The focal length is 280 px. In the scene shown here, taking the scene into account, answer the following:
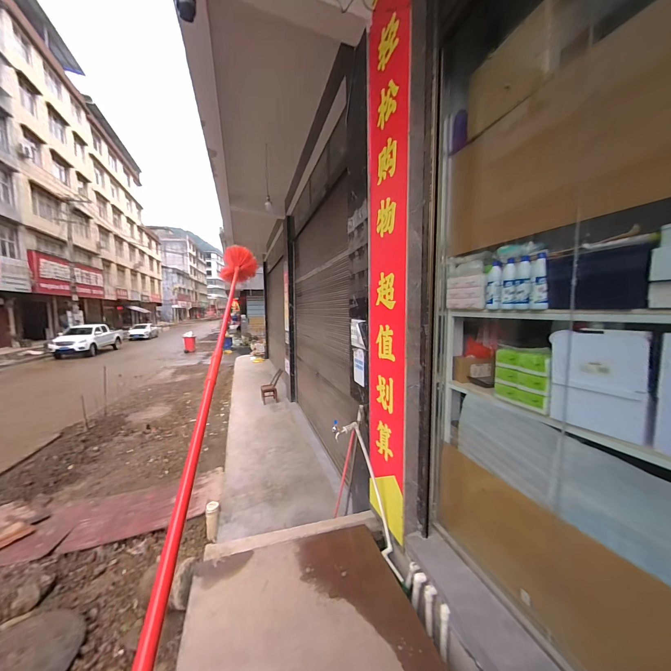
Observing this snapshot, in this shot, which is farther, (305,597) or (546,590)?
(305,597)

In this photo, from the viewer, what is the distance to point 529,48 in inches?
45.45

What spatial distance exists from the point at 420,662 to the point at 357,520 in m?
0.82

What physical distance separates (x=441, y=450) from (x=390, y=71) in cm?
228.2

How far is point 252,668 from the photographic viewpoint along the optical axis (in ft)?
3.88

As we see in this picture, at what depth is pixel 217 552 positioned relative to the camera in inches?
67.84

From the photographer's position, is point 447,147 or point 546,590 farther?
point 447,147

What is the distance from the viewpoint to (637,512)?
33.32 inches

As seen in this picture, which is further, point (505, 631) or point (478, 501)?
point (478, 501)

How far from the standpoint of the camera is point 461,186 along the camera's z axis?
170.6 centimetres

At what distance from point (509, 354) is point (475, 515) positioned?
0.94m

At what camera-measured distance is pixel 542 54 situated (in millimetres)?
1113

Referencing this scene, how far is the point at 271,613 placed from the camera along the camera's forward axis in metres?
1.39

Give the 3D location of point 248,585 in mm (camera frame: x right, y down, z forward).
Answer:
(-460, 1320, 1501)

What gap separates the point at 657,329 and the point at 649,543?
2.088 feet

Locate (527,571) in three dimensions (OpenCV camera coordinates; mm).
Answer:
(908, 1118, 1347)

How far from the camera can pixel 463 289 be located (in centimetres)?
157.0

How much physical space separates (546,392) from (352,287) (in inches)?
57.75

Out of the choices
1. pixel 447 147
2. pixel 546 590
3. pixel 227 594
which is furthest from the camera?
pixel 447 147

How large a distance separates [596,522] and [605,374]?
499 millimetres

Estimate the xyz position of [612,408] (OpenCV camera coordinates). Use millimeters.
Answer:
(944, 249, 971)

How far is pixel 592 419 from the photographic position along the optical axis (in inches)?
41.06

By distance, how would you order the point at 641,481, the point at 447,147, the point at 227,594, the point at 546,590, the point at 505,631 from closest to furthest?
the point at 641,481
the point at 505,631
the point at 546,590
the point at 227,594
the point at 447,147
